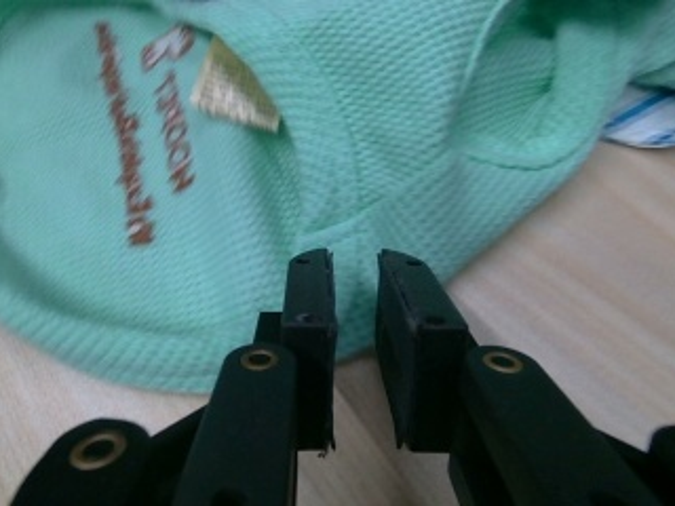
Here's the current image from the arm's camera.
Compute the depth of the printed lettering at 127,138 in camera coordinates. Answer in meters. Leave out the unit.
0.138
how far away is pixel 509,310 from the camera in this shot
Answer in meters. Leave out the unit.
0.119
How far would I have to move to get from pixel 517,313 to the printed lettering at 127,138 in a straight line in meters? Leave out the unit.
0.123
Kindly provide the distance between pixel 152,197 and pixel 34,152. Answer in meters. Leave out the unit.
0.051
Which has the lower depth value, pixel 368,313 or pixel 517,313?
pixel 368,313
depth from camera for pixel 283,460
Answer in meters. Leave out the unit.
0.051
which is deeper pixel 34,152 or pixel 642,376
pixel 34,152
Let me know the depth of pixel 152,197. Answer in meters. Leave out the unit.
0.124
